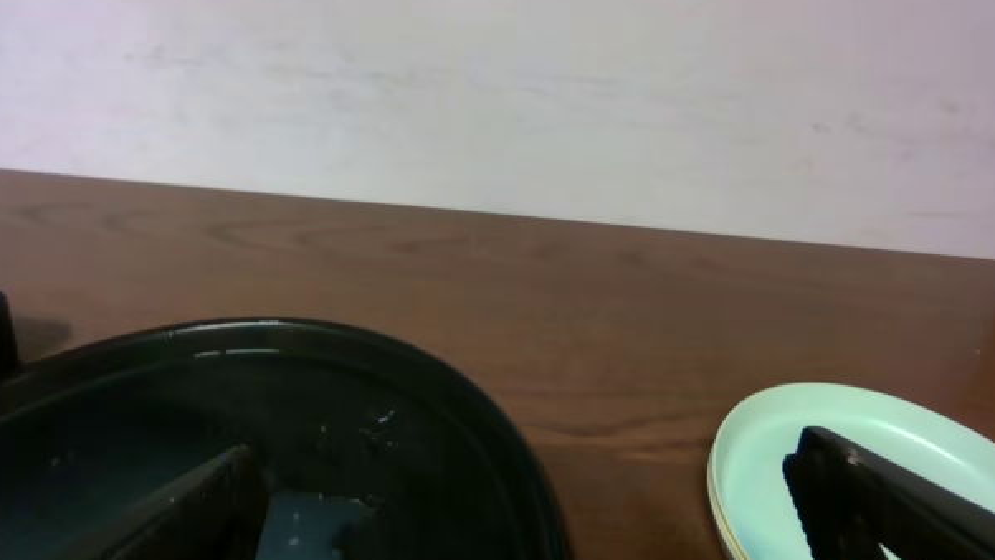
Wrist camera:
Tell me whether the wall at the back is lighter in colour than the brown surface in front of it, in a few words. Yes, it's lighter
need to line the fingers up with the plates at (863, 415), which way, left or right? The lateral correction needed for the plates at (863, 415) is to the right.
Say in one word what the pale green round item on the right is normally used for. Serving
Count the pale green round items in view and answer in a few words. Just one
